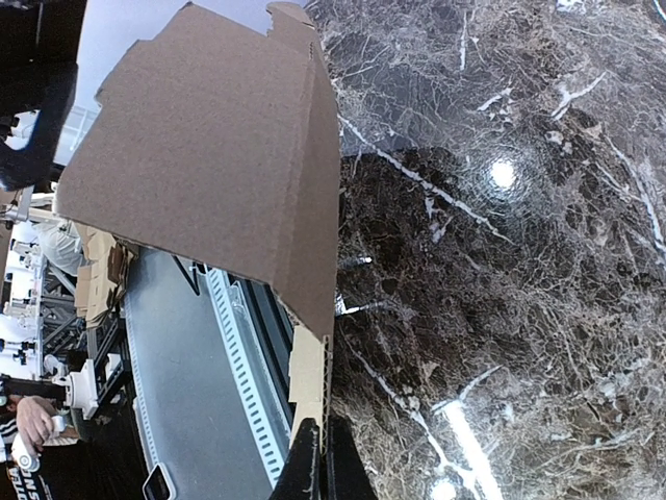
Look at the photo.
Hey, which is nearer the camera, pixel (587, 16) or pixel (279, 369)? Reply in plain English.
Going with pixel (587, 16).
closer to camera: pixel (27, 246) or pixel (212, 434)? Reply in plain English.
Pretty sure it's pixel (212, 434).
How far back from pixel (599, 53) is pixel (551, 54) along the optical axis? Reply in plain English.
Pixel (551, 54) sits 3.3 cm further back.
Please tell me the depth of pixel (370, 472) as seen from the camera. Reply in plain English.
Roughly 29.6 cm.
